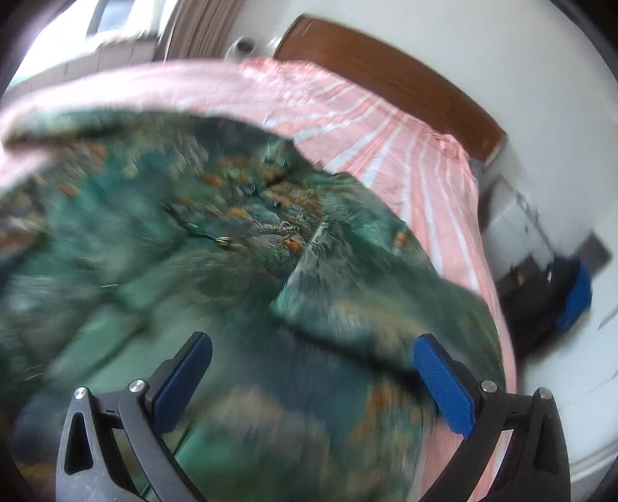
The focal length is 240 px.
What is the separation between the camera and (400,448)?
0.12 metres

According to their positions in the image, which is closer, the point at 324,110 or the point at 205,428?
the point at 205,428

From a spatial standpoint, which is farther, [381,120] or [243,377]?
[381,120]

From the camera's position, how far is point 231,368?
0.12 metres

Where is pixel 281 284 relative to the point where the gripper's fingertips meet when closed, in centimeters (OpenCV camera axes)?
(-2.6, -2.2, 5.1)

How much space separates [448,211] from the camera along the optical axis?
24.83 inches

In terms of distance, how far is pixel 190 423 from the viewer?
0.09m

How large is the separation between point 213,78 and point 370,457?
3.417 feet

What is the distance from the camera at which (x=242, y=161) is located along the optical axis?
11.15 inches

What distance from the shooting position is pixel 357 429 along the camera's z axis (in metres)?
0.12

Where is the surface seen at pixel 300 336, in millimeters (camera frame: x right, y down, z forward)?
(-9, 50, 159)

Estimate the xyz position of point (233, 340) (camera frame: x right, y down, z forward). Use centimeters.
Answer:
(-4.9, 4.6, 13.4)

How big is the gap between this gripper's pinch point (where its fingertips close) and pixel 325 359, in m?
0.04

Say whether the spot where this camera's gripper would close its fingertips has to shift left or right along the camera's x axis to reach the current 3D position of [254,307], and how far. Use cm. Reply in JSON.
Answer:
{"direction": "left", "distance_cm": 4.1}

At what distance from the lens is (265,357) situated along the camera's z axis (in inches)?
5.36

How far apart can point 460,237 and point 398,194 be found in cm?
19.7

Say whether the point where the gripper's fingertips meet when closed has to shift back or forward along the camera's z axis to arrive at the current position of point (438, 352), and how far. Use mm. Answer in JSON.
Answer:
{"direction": "back", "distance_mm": 41}

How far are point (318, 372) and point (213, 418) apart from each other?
7.5 centimetres

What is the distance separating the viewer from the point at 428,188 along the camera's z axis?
0.70m

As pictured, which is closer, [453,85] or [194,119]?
[194,119]

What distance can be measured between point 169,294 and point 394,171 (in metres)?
0.69

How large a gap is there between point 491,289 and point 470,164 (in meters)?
1.29

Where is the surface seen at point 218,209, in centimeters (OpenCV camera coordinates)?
(-9.0, -5.3, 20.9)

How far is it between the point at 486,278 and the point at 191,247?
21.49 inches

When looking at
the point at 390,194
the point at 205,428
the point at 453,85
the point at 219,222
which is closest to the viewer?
the point at 205,428

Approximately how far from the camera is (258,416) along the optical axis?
0.351ft

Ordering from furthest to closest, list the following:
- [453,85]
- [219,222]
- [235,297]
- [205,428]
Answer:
[453,85] → [219,222] → [235,297] → [205,428]
